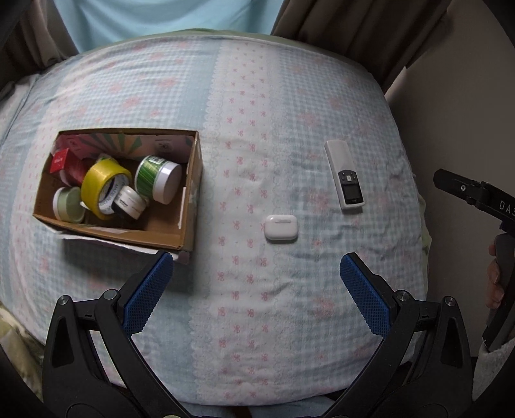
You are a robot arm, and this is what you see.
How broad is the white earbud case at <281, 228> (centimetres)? Roughly 6.0 centimetres.
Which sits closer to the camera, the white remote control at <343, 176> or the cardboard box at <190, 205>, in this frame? The cardboard box is closer.
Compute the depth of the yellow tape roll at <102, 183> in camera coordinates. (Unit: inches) Its depth is about 8.9 inches.
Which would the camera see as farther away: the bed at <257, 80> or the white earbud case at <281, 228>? The bed, it's more distant.
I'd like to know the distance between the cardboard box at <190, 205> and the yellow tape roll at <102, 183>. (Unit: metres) 0.144 metres
